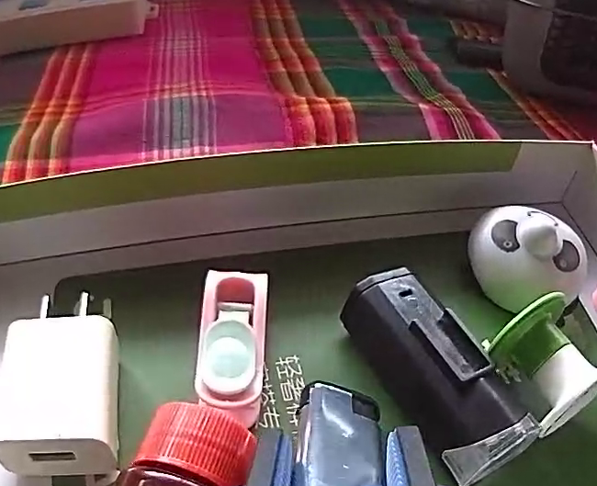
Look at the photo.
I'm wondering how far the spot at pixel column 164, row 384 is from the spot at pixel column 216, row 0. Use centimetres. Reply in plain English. The real-world distance between the spot at pixel column 216, row 0 and the spot at pixel column 164, row 384 is approximately 30.9 centimetres.
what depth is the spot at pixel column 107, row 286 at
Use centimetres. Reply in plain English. The range from the camera to the spot at pixel column 107, row 286 is 18.5 centimetres.
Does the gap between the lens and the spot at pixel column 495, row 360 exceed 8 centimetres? yes
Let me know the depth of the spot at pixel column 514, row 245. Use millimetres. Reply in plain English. The z-distance from the camera to the spot at pixel column 514, row 245 is 187 millimetres.
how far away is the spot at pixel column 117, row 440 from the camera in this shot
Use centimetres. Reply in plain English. The spot at pixel column 117, row 440 is at a depth of 13.8 centimetres.
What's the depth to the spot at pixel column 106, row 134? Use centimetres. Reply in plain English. Relative to the camera, the spot at pixel column 106, row 134 sits at a depth of 24.1 centimetres.
